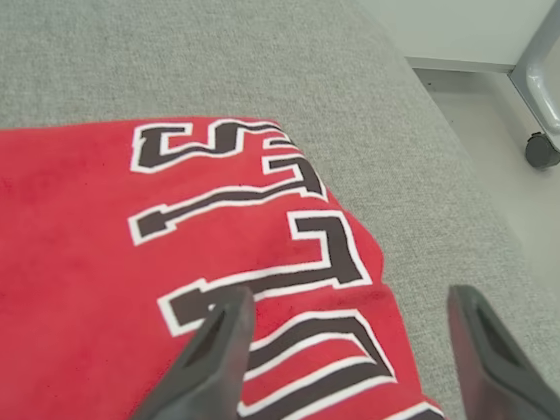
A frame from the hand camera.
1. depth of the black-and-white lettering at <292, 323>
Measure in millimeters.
134 mm
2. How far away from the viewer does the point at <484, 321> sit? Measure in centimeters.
9.0 cm
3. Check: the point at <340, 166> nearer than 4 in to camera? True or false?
false
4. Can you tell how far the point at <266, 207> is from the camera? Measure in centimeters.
15.7 cm
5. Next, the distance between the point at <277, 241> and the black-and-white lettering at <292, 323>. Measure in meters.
0.026 m
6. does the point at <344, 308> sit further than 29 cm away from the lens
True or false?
false
